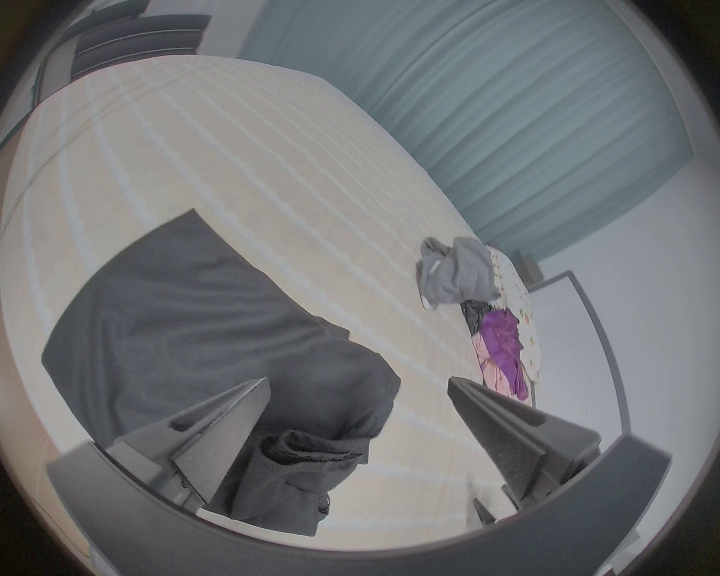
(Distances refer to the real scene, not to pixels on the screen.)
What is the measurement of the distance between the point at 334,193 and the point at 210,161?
0.213 metres

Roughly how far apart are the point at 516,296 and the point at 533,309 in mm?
453

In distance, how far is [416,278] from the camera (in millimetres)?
387

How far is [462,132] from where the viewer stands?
95.9 cm

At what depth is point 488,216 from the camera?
1.233m

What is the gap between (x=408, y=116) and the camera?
102.2 cm

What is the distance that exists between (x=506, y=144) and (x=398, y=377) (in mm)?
1505

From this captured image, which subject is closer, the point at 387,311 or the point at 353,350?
the point at 353,350

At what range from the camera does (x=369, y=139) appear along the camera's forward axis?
0.630 meters

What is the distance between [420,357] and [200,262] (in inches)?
12.73

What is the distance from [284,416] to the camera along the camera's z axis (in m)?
0.143

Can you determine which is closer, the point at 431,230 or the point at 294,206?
the point at 294,206

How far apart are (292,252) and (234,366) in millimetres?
148

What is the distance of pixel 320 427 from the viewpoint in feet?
0.516

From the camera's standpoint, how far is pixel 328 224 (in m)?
0.295

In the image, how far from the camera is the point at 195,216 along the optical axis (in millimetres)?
166

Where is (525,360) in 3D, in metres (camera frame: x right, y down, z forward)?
(0.709, 0.307, 0.640)

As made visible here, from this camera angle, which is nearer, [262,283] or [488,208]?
[262,283]

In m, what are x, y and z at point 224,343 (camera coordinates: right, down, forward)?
(-0.112, 0.046, 0.139)

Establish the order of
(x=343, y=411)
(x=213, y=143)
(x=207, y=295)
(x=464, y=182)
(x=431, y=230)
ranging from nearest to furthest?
(x=207, y=295), (x=343, y=411), (x=213, y=143), (x=431, y=230), (x=464, y=182)

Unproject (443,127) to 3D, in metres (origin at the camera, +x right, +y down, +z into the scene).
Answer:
(0.550, -1.054, 0.986)

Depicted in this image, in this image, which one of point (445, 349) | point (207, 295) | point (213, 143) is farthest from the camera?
point (445, 349)

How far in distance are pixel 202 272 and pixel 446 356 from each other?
40.1 centimetres
